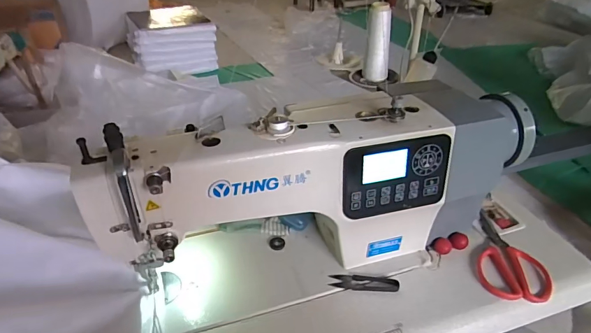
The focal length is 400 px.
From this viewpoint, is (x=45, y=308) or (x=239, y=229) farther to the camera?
(x=239, y=229)

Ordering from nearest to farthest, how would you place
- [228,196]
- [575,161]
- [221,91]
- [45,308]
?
[228,196], [45,308], [221,91], [575,161]

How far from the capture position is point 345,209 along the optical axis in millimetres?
526

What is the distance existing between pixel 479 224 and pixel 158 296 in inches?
20.81

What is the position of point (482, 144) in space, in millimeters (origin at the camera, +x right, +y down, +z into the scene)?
(271, -32, 579)

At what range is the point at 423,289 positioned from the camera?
571mm

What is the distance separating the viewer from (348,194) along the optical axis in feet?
1.69

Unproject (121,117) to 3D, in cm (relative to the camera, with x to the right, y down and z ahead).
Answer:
(-59.6, -16.8, 136.3)

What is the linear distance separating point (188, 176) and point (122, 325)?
0.755 feet

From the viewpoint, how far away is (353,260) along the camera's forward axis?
0.60 meters

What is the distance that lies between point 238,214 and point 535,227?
528 mm

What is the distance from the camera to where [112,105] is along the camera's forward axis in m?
1.37

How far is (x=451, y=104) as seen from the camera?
594 mm

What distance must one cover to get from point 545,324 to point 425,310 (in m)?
1.15

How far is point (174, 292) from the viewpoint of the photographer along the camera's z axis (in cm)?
56.8

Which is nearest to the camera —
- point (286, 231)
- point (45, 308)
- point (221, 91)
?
point (45, 308)

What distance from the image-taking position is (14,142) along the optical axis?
78.40 inches

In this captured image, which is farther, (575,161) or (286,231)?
(575,161)

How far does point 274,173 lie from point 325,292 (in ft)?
0.69

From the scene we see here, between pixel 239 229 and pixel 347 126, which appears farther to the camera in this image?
pixel 239 229

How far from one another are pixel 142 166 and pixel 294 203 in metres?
0.19

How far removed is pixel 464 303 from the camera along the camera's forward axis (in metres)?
0.56

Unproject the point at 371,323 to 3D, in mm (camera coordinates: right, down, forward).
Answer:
(101, 210, 533)
